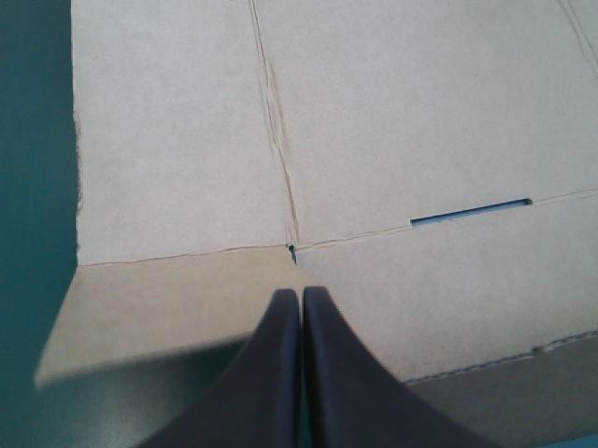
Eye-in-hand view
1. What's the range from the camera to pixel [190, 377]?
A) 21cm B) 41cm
A) 21cm
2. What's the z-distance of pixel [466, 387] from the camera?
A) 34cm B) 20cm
B) 20cm
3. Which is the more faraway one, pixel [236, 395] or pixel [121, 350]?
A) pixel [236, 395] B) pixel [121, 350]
B) pixel [121, 350]
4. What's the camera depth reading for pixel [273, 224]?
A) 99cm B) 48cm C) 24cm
C) 24cm
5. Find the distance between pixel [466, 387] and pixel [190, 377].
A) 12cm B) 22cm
A) 12cm
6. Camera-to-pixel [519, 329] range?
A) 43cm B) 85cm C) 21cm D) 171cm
C) 21cm
